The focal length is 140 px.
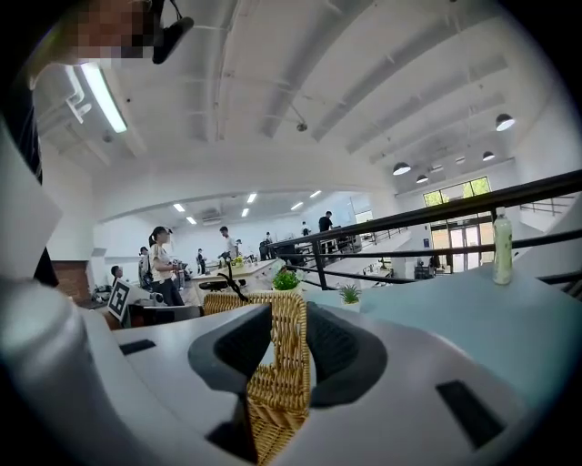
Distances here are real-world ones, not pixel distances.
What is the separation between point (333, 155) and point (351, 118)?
1.244 m

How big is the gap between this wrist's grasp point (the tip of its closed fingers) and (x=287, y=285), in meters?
0.420

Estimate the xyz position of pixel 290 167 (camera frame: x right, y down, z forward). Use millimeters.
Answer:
(10, -1686, 3198)

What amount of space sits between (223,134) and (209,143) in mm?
376

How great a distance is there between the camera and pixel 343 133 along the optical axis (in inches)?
129.08

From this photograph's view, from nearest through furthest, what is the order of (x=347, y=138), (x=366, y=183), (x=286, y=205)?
(x=347, y=138)
(x=366, y=183)
(x=286, y=205)

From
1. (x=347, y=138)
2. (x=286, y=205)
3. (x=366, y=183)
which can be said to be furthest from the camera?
(x=286, y=205)

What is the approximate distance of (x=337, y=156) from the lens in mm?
3948

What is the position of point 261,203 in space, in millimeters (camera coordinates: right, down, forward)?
(-1206, -1334, 5636)

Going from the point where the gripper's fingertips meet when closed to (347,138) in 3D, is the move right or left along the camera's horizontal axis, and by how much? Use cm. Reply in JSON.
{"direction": "right", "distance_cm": 176.6}

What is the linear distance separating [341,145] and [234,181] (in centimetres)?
356.1

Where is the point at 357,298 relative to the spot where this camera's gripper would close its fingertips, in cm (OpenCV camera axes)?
(20.5, 13.1, 25.2)

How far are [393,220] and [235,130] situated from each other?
331.5 centimetres

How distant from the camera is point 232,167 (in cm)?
258.7

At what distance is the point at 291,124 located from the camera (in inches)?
106.81

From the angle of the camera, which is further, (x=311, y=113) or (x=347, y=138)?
(x=347, y=138)

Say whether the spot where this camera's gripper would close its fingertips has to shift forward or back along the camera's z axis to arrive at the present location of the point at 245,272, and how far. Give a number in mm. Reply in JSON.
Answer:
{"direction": "forward", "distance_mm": 1521}

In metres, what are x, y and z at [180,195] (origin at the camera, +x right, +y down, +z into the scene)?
(-2.057, -0.750, 2.132)

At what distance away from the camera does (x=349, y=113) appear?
2549 millimetres

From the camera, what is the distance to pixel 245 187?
2.679 meters

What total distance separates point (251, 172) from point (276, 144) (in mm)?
1089

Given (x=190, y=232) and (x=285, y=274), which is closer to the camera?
(x=285, y=274)

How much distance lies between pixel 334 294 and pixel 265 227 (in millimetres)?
5357

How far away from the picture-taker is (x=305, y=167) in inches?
133.46

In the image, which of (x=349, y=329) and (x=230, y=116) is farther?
(x=230, y=116)

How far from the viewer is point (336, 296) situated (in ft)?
1.646

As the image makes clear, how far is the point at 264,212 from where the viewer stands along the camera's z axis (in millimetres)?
5719
